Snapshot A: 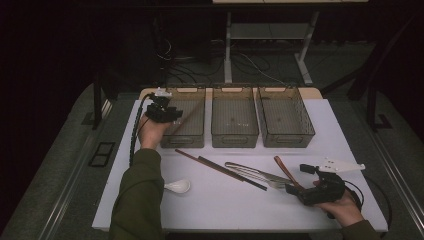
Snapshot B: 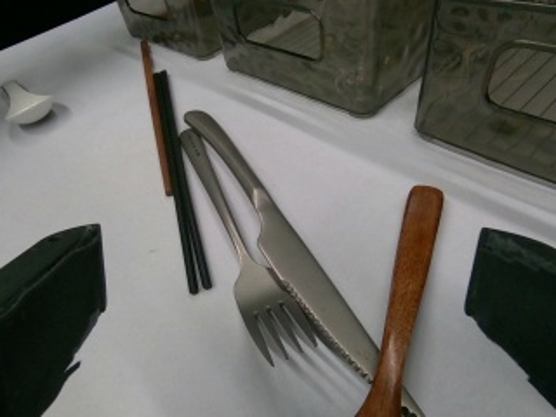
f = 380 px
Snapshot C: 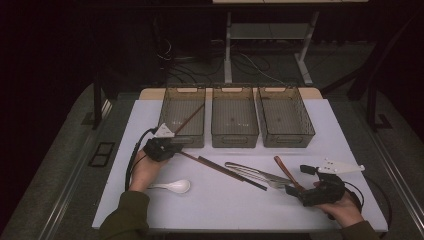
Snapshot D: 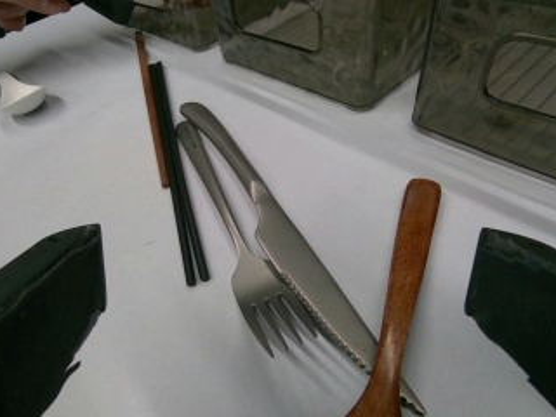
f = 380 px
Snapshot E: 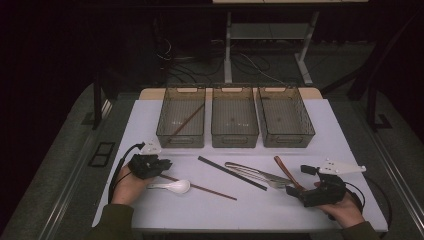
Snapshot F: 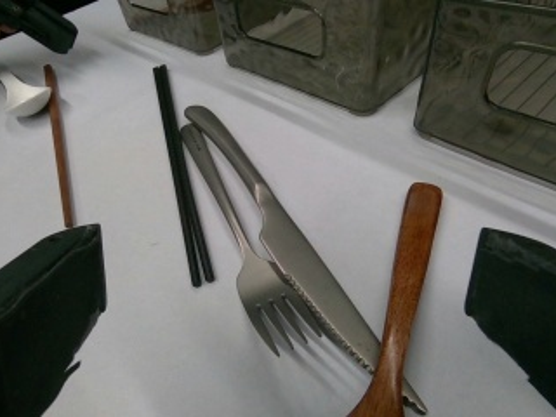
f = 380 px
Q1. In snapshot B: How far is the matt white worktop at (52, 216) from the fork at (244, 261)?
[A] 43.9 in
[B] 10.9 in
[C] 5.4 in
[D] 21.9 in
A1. C

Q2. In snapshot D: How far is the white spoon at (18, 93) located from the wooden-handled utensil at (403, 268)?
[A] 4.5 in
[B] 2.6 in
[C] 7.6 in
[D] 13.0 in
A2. D

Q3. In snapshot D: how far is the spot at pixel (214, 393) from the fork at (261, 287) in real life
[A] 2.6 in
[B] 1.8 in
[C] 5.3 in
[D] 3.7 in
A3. B

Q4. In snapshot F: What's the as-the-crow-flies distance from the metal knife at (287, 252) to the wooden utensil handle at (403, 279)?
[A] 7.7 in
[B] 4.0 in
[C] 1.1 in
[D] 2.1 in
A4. D

